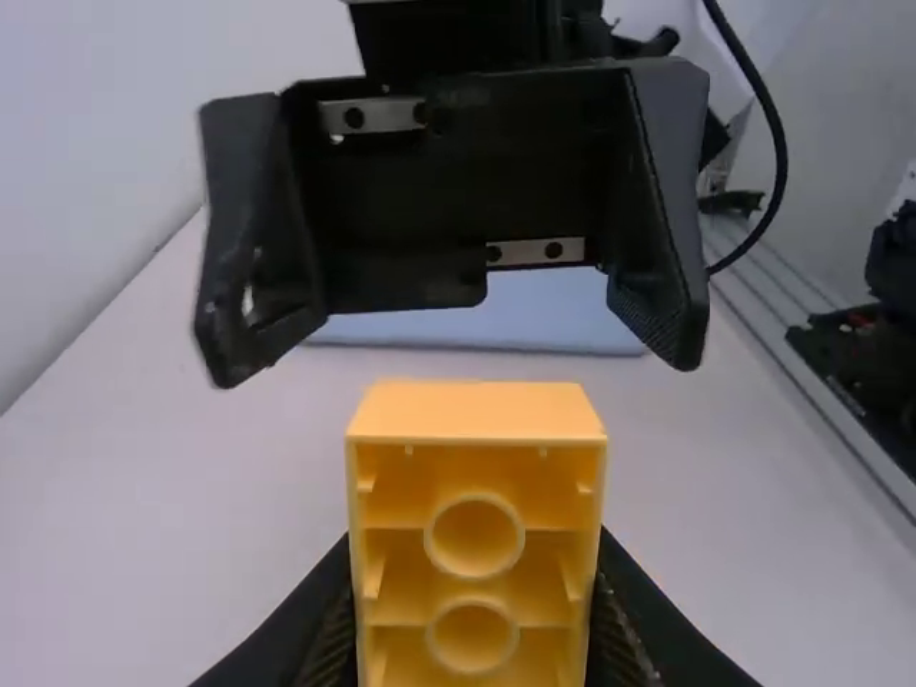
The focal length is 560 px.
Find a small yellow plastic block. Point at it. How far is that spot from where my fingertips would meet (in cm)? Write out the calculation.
Where the fingertips would meet: pixel (473, 551), depth: about 9.5 cm
Small yellow plastic block: pixel (475, 478), depth: about 6.9 cm
Ahead = object depth - fingertip depth = 6.9 - 9.5 = -2.6 cm
Right of the fingertips: about 0.0 cm
Down from the fingertips: about -1.8 cm
Distance = sqrt(ahead^2 + right^2 + down^2) = sqrt((-2.6)^2 + 0.0^2 + (-1.8)^2) = 3.2 cm
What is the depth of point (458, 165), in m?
0.157
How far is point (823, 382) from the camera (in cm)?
50.2
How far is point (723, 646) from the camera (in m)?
0.323
